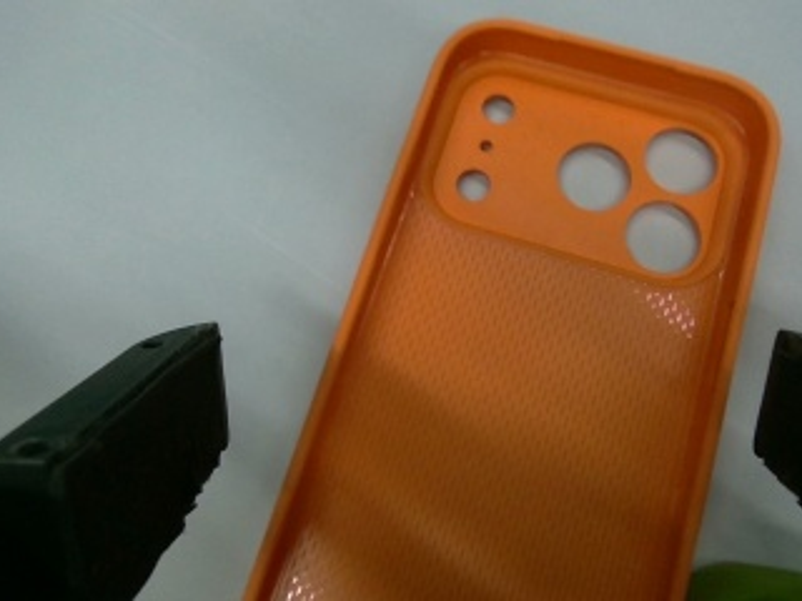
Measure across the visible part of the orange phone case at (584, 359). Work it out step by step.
Physical span ≈ 8.1 cm
Edge pixels: (349, 303), (726, 394)
Span in the image = sqrt((726 - 349)^2 + (394 - 303)^2) = 388 px
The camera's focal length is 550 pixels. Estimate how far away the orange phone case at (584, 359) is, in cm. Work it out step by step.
Distance = focal length * physical span / span in the image = 550 * 8.1 / 388 = 11.5 cm
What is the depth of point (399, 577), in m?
0.109
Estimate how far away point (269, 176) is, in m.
0.132
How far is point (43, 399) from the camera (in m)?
0.121
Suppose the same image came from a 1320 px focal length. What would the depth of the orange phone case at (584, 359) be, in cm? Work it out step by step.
Distance = focal length * physical span / span in the image = 1320 * 8.1 / 388 = 27.6 cm
